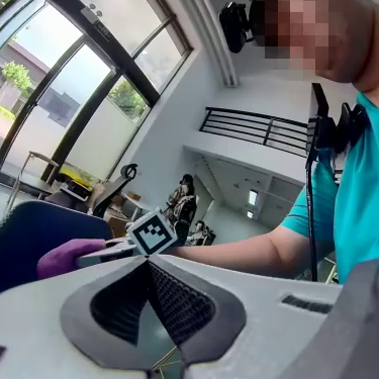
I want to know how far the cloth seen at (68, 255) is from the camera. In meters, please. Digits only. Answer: 0.21
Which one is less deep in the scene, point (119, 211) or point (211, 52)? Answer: point (119, 211)
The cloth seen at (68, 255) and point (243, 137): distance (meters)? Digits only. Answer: 3.64
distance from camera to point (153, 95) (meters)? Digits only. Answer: 2.60
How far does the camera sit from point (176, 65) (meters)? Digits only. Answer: 2.88
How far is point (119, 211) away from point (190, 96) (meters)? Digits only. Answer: 2.88
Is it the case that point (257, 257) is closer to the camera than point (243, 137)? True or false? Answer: True.
